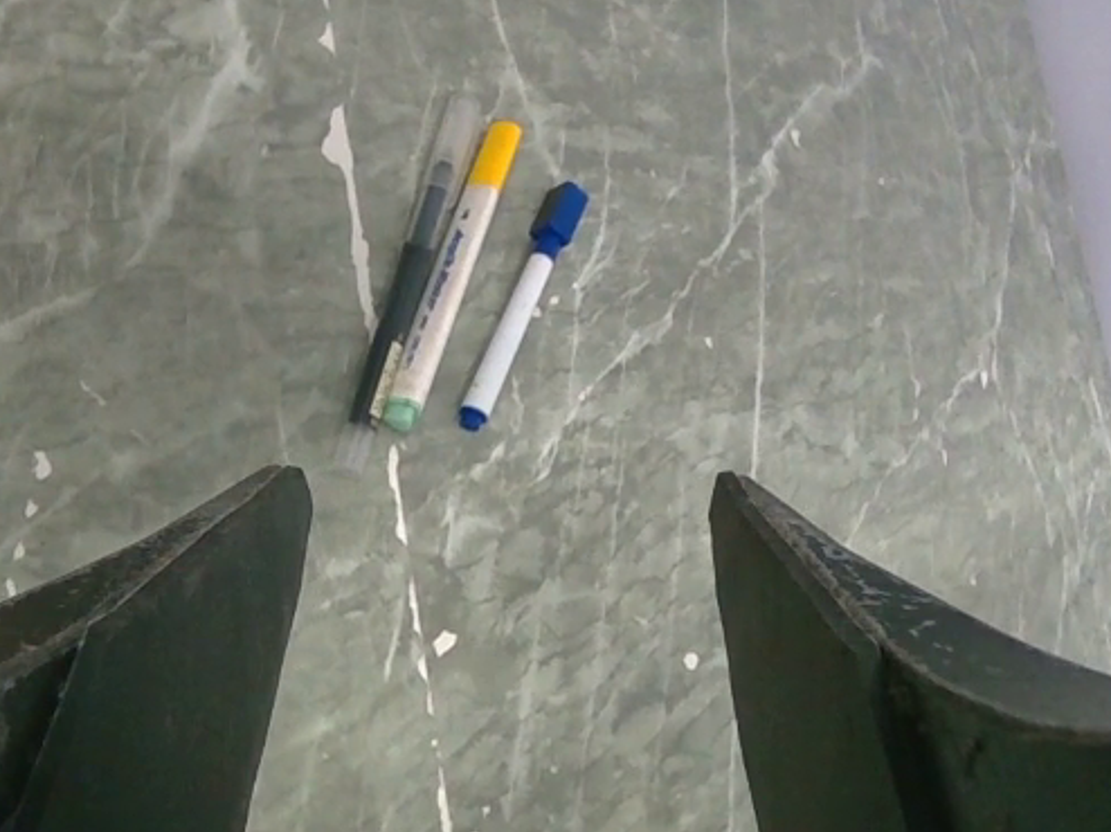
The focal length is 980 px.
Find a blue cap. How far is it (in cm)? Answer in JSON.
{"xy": [554, 228], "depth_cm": 35.5}
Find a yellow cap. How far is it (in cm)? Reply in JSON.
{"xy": [500, 138], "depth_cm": 35.1}
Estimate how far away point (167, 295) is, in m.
0.271
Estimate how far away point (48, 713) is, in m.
0.071
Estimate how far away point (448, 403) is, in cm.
32.5
